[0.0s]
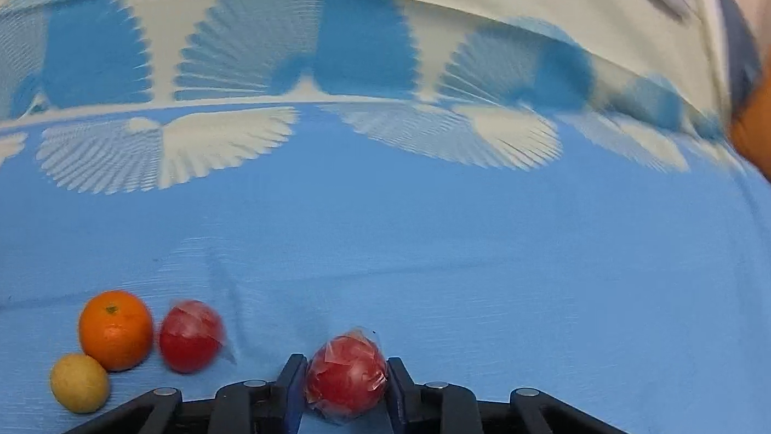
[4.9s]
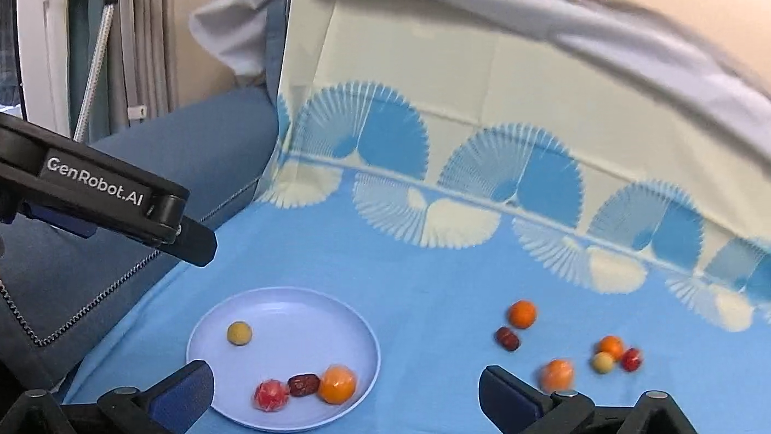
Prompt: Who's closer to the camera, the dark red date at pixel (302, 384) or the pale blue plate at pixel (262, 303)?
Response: the dark red date

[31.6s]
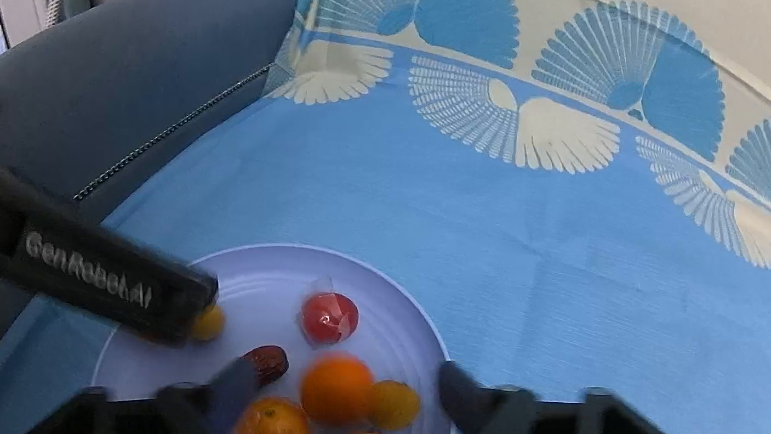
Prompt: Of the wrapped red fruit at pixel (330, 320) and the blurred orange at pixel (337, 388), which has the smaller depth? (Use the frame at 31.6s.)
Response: the blurred orange

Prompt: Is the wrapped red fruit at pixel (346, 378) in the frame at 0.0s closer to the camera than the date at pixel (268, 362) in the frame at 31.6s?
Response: yes

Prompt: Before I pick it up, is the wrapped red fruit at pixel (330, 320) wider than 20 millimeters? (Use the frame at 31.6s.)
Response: yes

